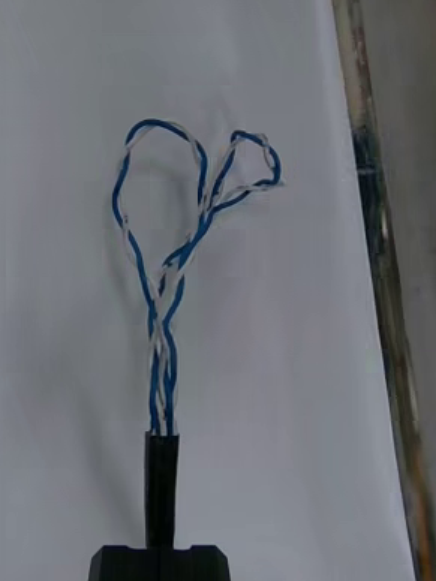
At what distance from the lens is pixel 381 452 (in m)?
0.150

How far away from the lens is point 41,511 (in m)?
0.137

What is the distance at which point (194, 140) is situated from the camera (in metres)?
0.132

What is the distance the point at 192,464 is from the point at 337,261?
2.32 inches

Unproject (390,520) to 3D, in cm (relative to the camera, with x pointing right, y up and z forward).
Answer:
(4.3, -5.7, 15.3)

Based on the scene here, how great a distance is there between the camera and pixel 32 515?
136 mm

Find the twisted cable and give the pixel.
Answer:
[164, 298]

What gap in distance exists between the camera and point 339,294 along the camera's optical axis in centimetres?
14.2

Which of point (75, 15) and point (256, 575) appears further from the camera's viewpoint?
point (256, 575)

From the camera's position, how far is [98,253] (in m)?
0.131

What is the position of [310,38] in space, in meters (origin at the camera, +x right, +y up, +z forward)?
(0.021, 0.057, 0.134)

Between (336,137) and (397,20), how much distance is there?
0.027 metres

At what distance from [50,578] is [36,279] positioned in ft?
0.237

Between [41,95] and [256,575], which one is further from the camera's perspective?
[256,575]

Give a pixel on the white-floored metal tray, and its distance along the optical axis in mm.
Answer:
[264, 337], 141 mm

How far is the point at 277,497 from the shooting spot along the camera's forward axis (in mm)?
146

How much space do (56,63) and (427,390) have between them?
4.41 inches

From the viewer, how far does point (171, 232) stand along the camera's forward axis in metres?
0.134
